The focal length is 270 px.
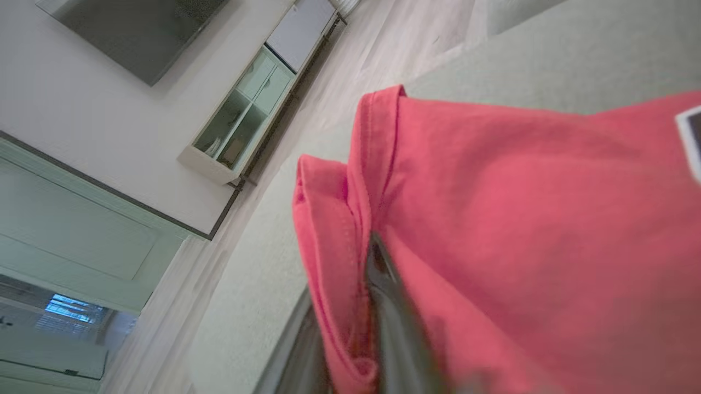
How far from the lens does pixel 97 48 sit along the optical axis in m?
1.584

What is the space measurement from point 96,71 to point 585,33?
2375 millimetres

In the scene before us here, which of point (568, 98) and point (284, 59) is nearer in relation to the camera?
point (568, 98)

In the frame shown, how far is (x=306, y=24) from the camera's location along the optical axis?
225.8cm

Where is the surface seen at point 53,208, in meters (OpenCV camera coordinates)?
(-2.019, -0.066, 1.736)

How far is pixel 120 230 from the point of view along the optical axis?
2.020 metres

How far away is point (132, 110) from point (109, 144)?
0.893ft

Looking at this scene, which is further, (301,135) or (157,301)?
(157,301)

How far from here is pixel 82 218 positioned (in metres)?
1.866

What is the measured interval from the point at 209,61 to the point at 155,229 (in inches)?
55.04

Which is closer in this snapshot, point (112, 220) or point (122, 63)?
point (122, 63)

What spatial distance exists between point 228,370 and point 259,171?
1951 millimetres

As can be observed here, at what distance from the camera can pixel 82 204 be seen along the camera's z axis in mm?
1861

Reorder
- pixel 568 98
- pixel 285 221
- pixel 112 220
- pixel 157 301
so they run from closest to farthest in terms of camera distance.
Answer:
pixel 568 98 → pixel 285 221 → pixel 112 220 → pixel 157 301

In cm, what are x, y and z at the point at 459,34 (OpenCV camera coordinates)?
(42.7, -72.8, 104.5)

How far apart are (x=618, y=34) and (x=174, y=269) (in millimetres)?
2832

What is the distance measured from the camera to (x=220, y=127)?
1.902 m

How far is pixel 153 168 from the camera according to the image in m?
1.785

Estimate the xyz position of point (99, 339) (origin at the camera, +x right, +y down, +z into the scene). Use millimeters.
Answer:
(-2092, 1011, 2153)

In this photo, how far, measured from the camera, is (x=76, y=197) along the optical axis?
1.837 metres

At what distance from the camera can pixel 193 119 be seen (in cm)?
194.9

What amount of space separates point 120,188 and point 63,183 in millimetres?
418

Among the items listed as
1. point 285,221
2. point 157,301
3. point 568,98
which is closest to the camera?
point 568,98
